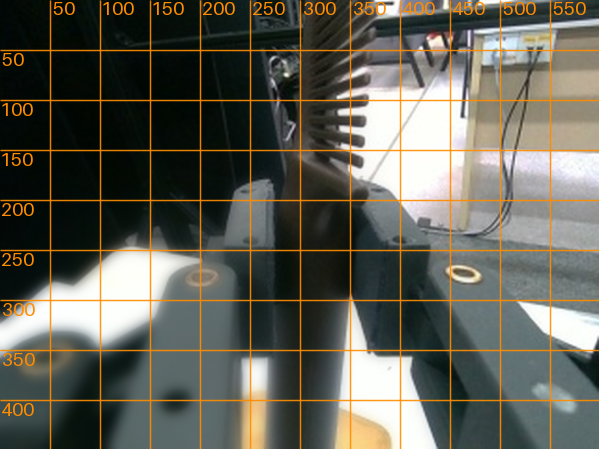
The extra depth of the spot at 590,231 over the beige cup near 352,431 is 1.27 m.
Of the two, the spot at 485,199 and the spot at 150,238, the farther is the spot at 485,199.
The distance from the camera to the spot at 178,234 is 1.45 m.
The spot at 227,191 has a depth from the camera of 1.38 m.
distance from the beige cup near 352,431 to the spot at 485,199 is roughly 1.64 m
